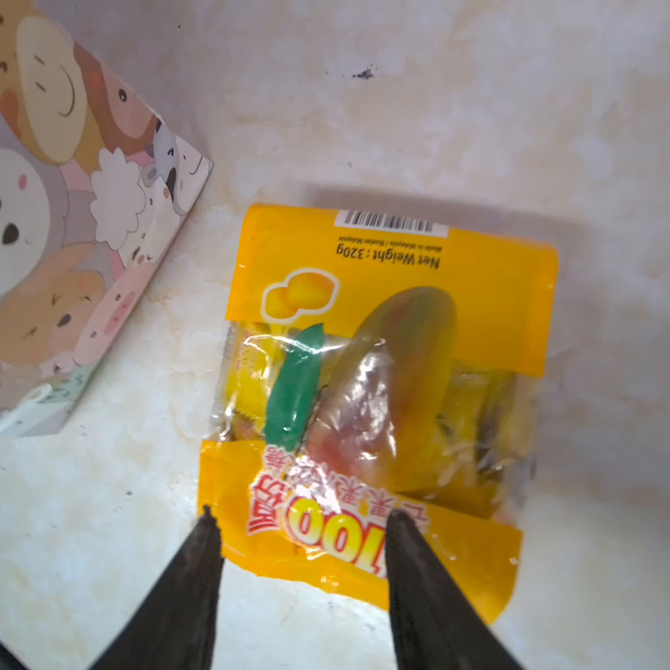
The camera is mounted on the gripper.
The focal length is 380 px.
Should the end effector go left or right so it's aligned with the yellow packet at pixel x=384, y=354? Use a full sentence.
To center on the yellow packet at pixel x=384, y=354, the arm must translate right.

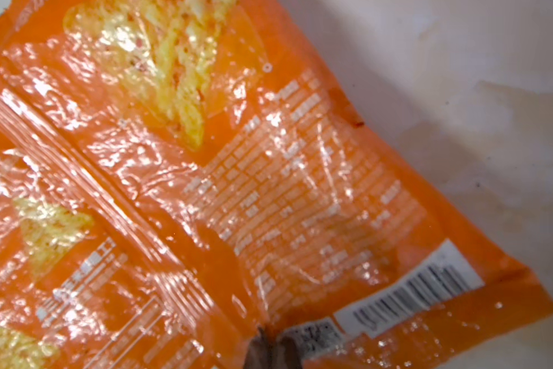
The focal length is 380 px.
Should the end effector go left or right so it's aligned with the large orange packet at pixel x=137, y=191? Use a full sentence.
To center on the large orange packet at pixel x=137, y=191, the arm must translate left.

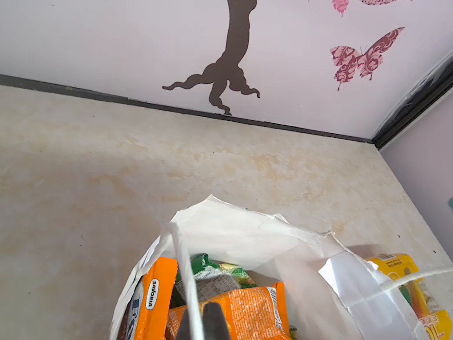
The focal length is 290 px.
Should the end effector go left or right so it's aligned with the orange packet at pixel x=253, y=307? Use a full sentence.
To center on the orange packet at pixel x=253, y=307, the arm must translate right.

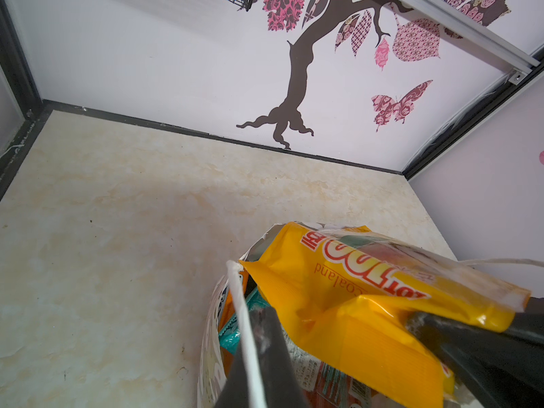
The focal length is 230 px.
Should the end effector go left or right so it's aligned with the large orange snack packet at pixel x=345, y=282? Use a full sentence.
To center on the large orange snack packet at pixel x=345, y=282, the arm must translate right.

